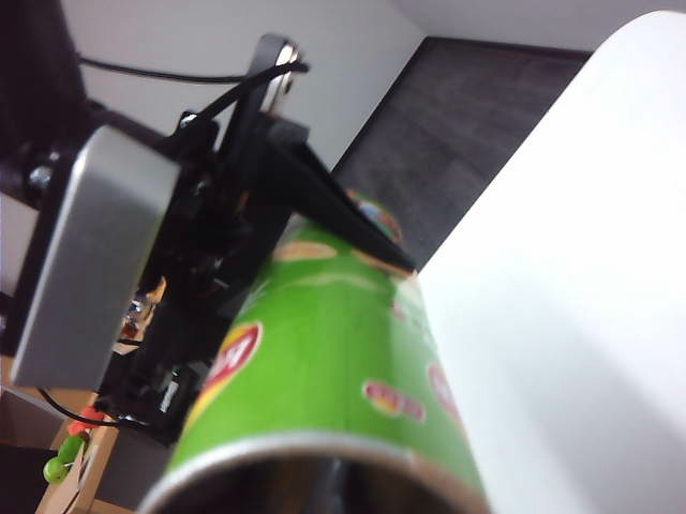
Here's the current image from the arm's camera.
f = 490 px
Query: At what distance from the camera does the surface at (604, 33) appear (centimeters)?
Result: 148.9
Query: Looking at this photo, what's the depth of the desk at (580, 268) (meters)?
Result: 0.375
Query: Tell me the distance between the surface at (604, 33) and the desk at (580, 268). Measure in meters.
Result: 1.438
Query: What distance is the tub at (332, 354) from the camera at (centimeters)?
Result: 10.6
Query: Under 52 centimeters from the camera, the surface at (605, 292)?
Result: yes
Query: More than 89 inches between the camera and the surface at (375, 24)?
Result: yes
